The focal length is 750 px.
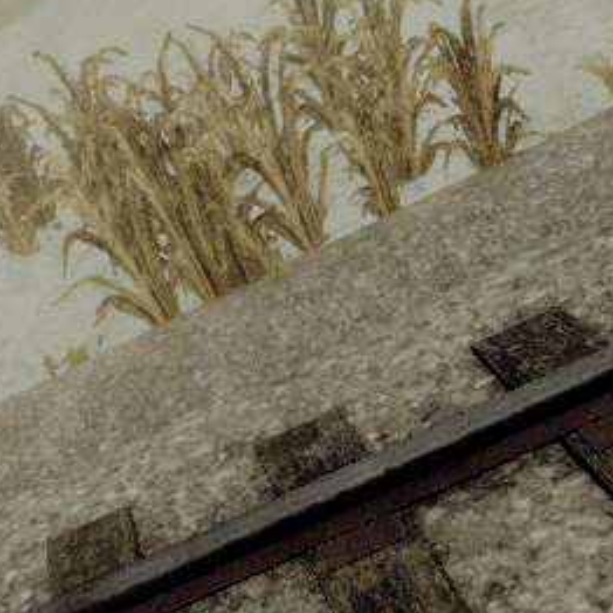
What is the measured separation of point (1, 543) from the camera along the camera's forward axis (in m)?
3.24

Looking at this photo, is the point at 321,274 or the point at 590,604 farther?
the point at 321,274

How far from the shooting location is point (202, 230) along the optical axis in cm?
491

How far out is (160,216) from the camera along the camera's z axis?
4.70 metres

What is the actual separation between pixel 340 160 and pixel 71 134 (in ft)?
13.5

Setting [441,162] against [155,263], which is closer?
[155,263]

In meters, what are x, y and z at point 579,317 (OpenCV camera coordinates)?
(1.05, 0.03, 3.40)

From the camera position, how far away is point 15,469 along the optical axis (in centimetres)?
378

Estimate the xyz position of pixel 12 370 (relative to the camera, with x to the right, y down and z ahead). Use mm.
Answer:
(-2383, 524, 5724)

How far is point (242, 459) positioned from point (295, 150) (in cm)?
260

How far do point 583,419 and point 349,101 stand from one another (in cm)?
281

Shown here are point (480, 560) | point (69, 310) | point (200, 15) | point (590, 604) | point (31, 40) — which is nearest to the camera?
point (590, 604)

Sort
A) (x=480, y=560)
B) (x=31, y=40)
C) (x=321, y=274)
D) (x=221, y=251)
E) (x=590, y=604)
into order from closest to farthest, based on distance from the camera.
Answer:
(x=590, y=604)
(x=480, y=560)
(x=321, y=274)
(x=221, y=251)
(x=31, y=40)

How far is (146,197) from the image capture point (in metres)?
4.84

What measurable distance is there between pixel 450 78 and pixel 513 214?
3.30 feet

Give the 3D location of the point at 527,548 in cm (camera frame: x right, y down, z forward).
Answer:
(68, 78, 271)

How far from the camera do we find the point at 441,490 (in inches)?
113

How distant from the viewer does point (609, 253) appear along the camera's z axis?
12.0 ft

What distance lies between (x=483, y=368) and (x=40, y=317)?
4.18m

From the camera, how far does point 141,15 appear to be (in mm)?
11806

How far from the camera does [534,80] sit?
6.75 metres

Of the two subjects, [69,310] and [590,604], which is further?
[69,310]

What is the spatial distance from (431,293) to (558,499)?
4.49 feet
